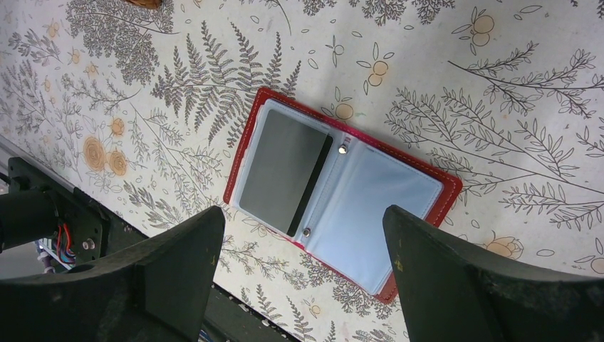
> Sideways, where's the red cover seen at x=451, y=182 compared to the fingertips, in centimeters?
9.2 cm right
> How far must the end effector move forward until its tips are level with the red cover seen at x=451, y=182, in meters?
0.037 m
